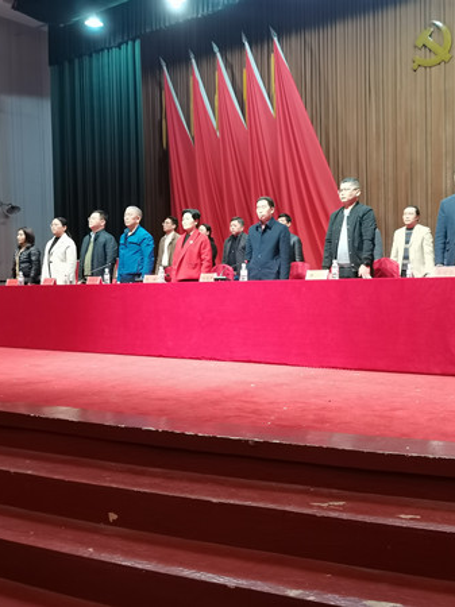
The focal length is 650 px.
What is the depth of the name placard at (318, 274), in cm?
578.2
